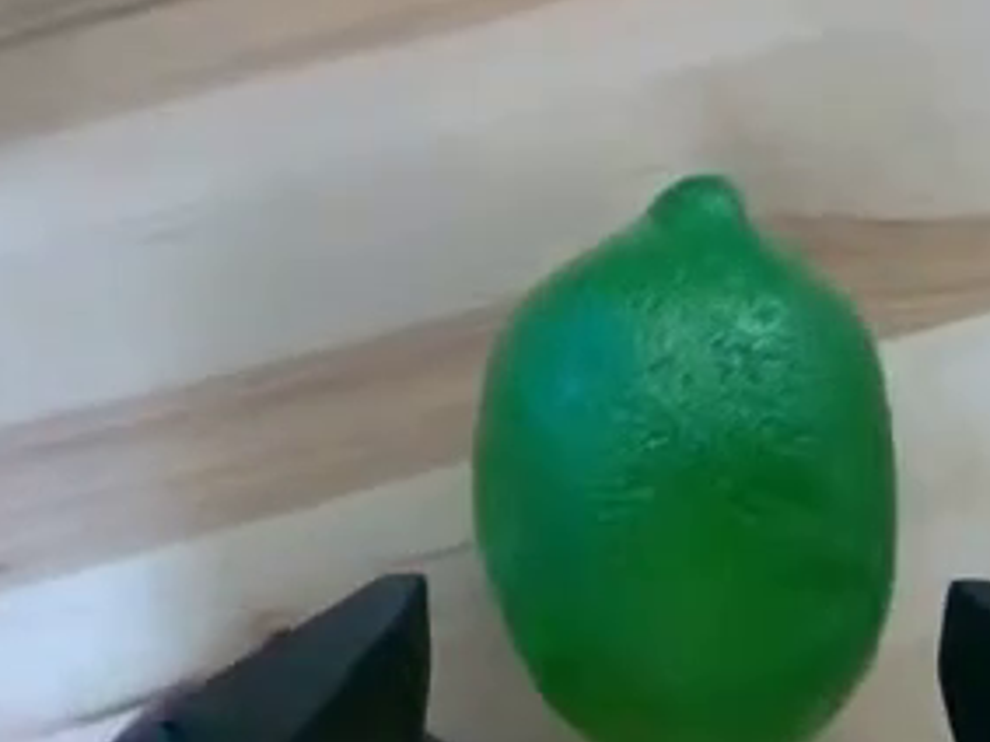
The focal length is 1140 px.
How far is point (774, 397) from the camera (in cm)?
11.9
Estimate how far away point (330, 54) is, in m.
0.154
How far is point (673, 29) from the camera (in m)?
0.158
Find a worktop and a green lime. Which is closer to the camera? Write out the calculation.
Worktop: pixel (5, 215), depth ≈ 15.2 cm
Green lime: pixel (683, 481), depth ≈ 11.8 cm
Compare the depths: 11.8 < 15.2
Closer to the camera: green lime
